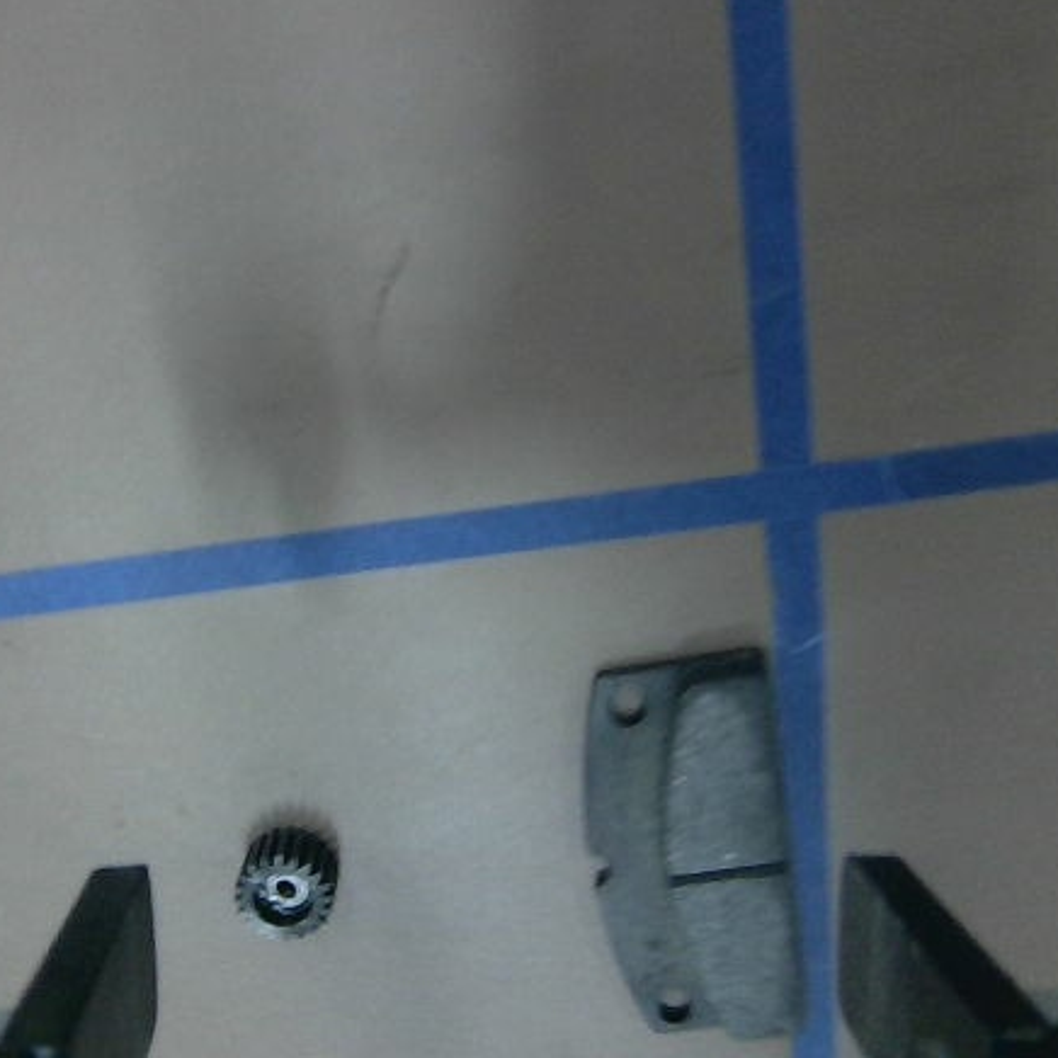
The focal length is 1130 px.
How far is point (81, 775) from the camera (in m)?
0.246
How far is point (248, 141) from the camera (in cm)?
20.3
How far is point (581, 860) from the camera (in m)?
0.244
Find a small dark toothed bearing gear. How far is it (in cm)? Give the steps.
Position in the image: (285, 889)
Edges: (286, 828), (286, 937)
Apparent size = 937 - 828 = 109 px
Physical size ≈ 2.3 cm
Distance = focal length * physical size / apparent size = 1130 * 2.3 / 109 = 23.8 cm
